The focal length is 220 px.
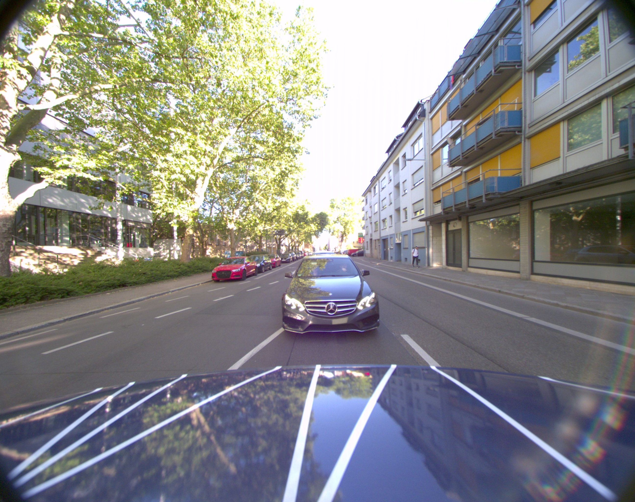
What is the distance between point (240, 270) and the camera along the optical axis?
1271 centimetres

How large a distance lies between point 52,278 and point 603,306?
18.1 m

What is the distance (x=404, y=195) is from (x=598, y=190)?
16449 mm

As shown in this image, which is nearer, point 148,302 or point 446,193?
point 148,302

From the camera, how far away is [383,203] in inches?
1252

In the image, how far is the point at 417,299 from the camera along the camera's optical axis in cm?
749

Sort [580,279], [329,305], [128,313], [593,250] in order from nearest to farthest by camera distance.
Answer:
1. [329,305]
2. [128,313]
3. [580,279]
4. [593,250]

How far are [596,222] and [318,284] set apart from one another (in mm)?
18470

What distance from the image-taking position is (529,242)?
30.6 ft

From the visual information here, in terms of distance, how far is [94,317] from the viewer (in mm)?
6520

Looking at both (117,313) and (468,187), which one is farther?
(468,187)

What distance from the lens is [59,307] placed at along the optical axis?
7.23 metres

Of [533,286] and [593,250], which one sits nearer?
[533,286]

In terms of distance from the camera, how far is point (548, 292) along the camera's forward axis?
7.64 meters

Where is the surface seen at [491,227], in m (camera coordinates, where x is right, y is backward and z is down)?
(10.22, -13.21, -1.56)

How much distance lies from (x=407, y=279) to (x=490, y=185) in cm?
590

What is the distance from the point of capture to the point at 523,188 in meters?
9.36

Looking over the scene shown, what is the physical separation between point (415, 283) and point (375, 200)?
27212mm

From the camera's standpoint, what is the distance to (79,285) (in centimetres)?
862

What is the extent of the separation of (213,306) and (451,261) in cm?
1476

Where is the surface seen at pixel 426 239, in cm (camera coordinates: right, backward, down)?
(861, -1781, -111)

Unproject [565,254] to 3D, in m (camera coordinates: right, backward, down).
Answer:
(14.57, -13.19, 0.06)

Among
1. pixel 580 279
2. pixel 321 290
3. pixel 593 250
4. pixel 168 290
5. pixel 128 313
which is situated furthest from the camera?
pixel 593 250
